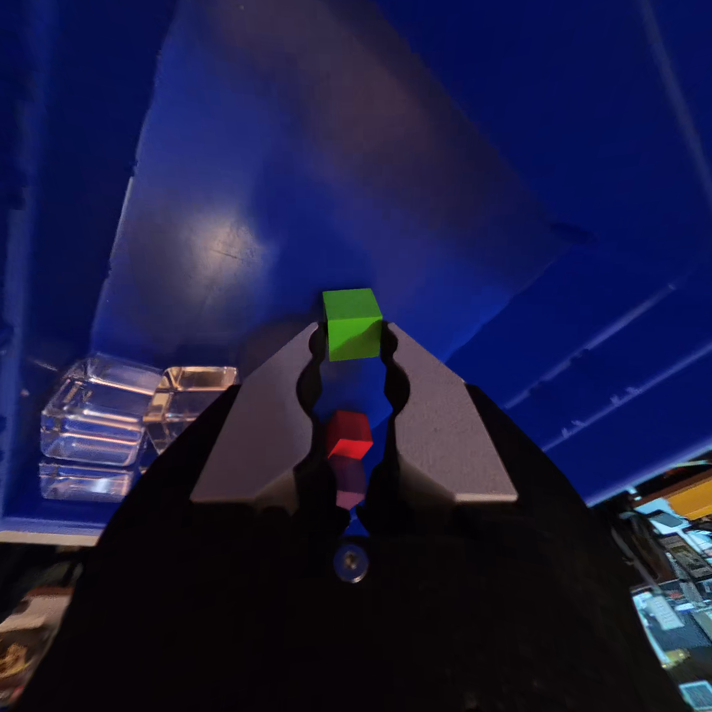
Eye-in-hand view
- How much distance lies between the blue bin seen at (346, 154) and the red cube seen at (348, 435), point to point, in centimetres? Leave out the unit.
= 16
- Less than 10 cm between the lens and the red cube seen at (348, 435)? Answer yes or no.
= no
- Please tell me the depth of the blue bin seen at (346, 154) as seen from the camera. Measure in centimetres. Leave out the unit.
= 12
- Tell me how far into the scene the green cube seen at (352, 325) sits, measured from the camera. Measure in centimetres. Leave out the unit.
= 13
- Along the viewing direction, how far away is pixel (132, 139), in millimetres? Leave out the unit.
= 100
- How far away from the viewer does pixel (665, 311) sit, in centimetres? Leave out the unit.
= 12
